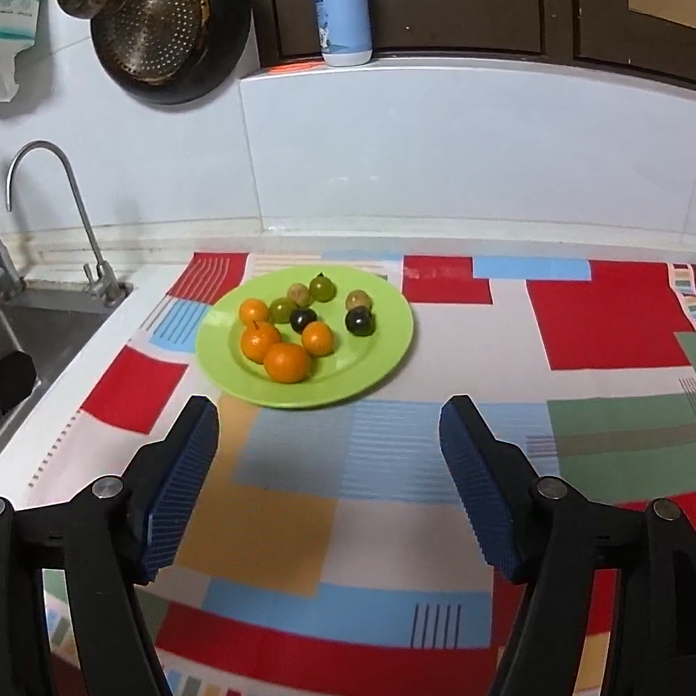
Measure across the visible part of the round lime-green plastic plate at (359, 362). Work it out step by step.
Physical size ≈ 21.3 cm
Edge pixels: (196, 349), (413, 325)
Size in the image = √((413 − 196)² + (349 − 325)²) = 218 px
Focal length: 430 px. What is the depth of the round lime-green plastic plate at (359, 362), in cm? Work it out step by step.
Distance from the camera = focal length × physical size ÷ size in the image = 430 × 21.3 ÷ 218 = 42.0 cm
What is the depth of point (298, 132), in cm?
47.9
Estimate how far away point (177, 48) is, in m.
0.402
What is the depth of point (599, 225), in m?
0.461
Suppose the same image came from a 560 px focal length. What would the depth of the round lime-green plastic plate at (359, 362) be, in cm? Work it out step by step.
Distance from the camera = focal length × physical size ÷ size in the image = 560 × 21.3 ÷ 218 = 54.7 cm
